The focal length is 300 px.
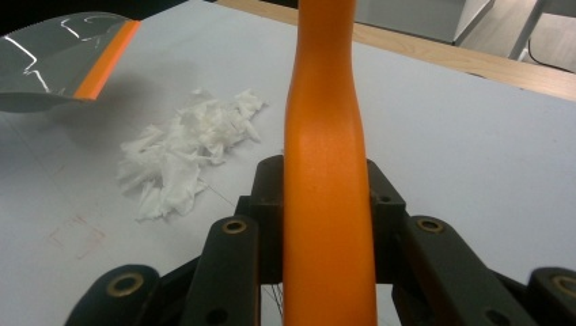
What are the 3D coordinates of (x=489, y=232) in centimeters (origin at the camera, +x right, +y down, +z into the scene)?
(14.6, 5.1, 21.2)

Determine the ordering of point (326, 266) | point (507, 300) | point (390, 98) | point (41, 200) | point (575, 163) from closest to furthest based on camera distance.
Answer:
point (507, 300)
point (326, 266)
point (575, 163)
point (41, 200)
point (390, 98)

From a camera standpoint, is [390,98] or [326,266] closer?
[326,266]

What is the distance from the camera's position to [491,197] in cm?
23.2

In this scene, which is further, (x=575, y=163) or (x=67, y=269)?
(x=575, y=163)

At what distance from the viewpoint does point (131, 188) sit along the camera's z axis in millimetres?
270

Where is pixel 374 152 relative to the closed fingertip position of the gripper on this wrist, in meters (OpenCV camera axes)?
(0.072, -0.016, 0.163)

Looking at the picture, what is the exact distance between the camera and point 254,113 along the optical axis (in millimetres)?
330

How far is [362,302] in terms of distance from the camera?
0.224ft

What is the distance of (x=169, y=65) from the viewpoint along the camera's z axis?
42.1cm

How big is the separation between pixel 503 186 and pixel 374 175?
209 millimetres

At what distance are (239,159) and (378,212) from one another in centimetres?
21.7

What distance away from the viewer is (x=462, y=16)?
1.475 meters

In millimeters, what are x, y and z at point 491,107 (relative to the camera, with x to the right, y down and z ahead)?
(211, -57, 303)

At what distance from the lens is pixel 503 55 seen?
1.524 meters

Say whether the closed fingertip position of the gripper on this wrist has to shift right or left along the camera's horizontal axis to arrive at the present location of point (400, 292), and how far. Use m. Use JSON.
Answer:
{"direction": "right", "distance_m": 0.020}

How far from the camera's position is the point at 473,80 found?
0.336 metres

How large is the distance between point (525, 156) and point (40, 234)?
1.374 feet

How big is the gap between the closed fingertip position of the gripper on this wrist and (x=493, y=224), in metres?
0.181

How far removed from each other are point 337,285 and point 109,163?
296 millimetres

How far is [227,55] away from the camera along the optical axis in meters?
0.428

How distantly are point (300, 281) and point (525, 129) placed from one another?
1.019 ft

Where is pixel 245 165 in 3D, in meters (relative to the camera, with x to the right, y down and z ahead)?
(-0.040, 0.002, 0.278)

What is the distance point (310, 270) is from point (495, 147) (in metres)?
0.271

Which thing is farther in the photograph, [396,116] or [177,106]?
[177,106]

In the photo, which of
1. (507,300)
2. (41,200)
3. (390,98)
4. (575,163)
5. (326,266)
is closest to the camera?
(507,300)

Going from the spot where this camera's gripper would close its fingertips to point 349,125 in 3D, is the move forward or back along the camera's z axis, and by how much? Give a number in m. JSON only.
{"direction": "back", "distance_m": 0.027}
